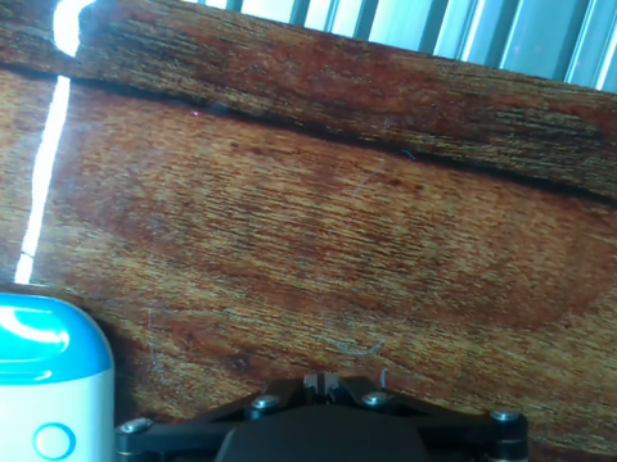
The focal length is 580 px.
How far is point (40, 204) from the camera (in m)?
0.382
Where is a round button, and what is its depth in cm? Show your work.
Pixel: (52, 440)
Edges: (34, 441), (75, 441)
Span in the image = 75 - 34 = 41 px
True span ≈ 2.6 cm
Distance from the camera = focal length * true span / span in the image = 580 * 2.6 / 41 = 36.8 cm
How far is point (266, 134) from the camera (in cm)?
36.2
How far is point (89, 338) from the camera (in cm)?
37.0
